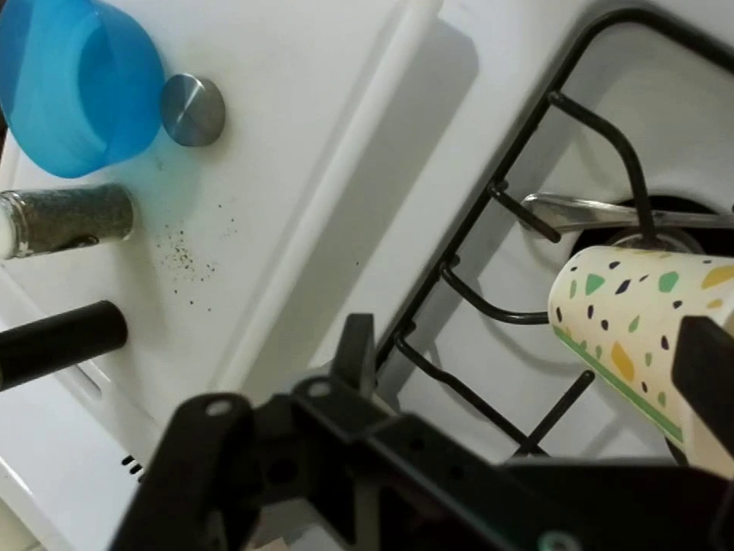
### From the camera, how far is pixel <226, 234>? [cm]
39.3 cm

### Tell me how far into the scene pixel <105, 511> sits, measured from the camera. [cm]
47.6 cm

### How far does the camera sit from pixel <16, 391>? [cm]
52.8 cm

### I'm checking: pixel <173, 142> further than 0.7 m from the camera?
No

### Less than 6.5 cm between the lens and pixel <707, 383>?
No

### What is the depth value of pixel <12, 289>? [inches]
21.2 in

